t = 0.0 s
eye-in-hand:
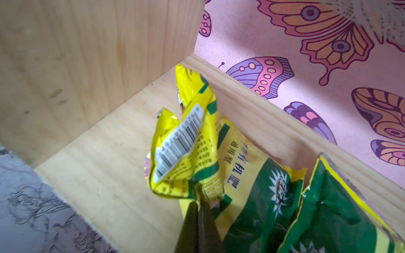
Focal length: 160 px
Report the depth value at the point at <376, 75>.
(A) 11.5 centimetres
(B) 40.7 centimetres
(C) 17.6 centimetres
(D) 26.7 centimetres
(D) 26.7 centimetres
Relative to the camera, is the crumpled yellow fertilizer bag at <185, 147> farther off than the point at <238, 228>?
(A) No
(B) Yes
(A) No
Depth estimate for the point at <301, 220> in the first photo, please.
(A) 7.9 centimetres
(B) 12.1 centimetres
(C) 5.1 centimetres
(B) 12.1 centimetres
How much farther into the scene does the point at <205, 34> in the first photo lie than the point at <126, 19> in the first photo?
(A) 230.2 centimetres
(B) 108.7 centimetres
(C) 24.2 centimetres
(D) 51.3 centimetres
(C) 24.2 centimetres
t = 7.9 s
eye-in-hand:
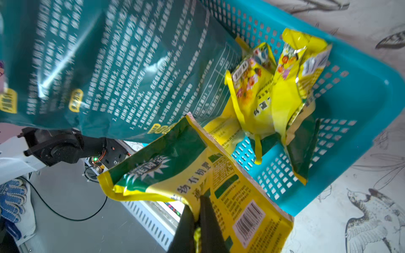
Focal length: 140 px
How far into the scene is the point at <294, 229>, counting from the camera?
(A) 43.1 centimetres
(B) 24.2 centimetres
(B) 24.2 centimetres
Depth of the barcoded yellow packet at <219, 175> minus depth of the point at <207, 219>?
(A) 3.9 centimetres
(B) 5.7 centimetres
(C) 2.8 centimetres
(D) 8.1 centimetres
(C) 2.8 centimetres
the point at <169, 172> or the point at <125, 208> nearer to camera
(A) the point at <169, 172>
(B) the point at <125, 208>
(A) the point at <169, 172>
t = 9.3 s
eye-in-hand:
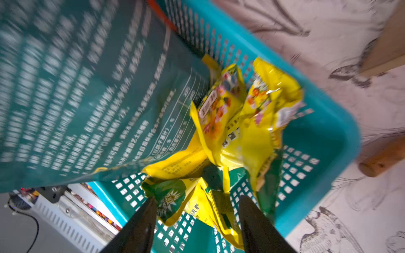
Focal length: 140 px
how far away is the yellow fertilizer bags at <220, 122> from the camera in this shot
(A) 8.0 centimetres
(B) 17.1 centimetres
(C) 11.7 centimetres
(B) 17.1 centimetres
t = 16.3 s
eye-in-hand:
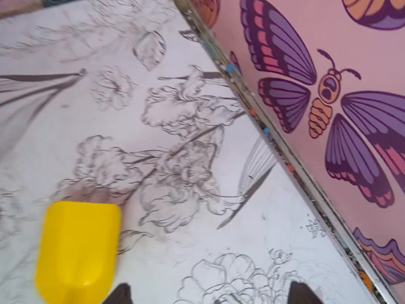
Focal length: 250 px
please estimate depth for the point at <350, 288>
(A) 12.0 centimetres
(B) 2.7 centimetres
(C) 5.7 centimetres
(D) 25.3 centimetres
(D) 25.3 centimetres
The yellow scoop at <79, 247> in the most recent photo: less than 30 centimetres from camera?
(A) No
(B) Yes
(B) Yes
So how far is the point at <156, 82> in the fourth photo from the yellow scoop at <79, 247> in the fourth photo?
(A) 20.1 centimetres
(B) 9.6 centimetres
(A) 20.1 centimetres
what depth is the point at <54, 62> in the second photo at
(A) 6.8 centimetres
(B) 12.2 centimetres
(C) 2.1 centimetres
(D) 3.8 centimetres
(B) 12.2 centimetres
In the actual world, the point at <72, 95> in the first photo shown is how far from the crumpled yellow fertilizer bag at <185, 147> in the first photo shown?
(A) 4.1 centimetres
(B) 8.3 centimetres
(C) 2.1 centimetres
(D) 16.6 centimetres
(B) 8.3 centimetres
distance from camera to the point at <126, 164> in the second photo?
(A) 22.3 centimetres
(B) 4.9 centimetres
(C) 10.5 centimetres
(C) 10.5 centimetres
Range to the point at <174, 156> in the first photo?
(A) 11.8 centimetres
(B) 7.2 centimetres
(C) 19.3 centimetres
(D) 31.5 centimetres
(B) 7.2 centimetres
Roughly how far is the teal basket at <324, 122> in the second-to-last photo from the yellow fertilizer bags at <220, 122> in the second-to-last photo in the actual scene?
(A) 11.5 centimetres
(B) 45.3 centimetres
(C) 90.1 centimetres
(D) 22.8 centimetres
(A) 11.5 centimetres
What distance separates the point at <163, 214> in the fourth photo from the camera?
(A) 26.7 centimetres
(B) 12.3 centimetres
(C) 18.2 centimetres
(A) 26.7 centimetres
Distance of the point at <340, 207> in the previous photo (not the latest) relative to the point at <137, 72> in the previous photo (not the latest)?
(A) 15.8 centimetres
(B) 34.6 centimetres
(B) 34.6 centimetres
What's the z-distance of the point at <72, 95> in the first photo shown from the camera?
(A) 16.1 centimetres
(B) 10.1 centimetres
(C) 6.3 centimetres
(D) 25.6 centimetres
(B) 10.1 centimetres
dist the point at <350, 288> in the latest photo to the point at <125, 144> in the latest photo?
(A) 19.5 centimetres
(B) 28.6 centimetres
(B) 28.6 centimetres
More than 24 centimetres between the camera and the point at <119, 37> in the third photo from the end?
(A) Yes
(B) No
(B) No
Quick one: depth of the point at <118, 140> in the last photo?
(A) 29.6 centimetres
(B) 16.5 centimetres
(A) 29.6 centimetres
